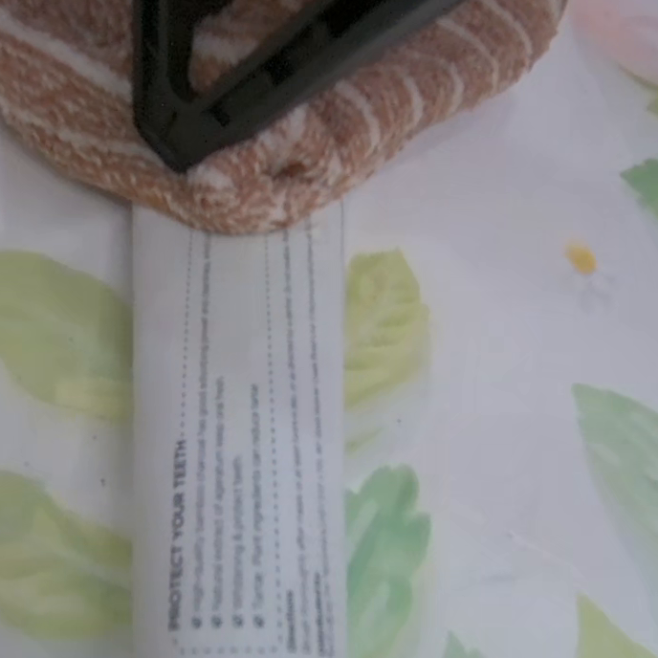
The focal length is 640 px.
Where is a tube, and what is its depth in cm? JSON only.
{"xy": [238, 302], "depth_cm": 12.2}
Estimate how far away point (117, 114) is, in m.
0.130
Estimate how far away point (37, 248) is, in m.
0.124
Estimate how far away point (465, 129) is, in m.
0.160
